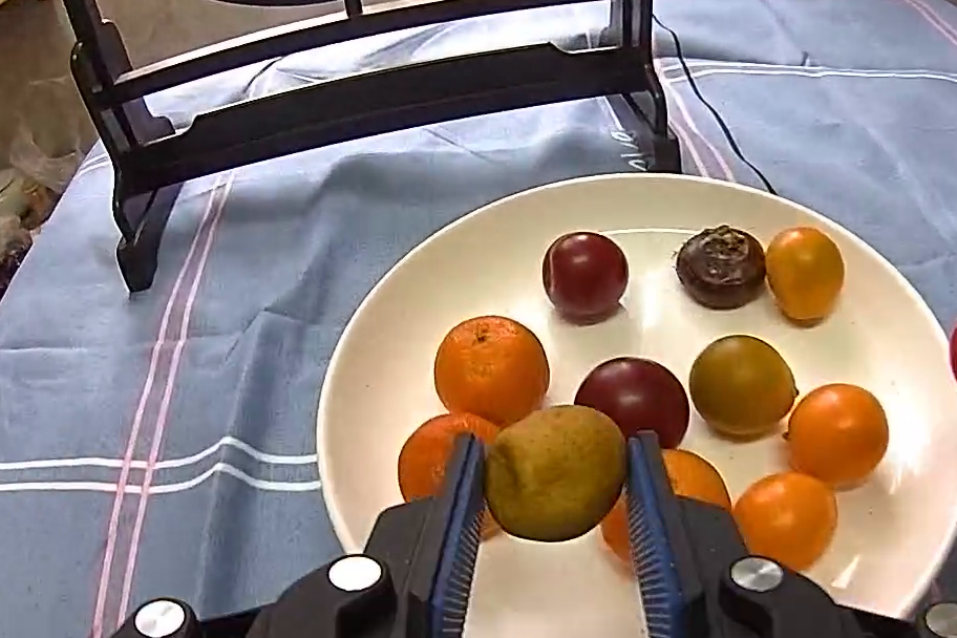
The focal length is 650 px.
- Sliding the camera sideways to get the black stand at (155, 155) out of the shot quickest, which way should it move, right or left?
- right
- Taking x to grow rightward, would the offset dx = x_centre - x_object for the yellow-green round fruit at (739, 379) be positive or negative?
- negative
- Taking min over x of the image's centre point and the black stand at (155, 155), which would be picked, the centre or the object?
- the object
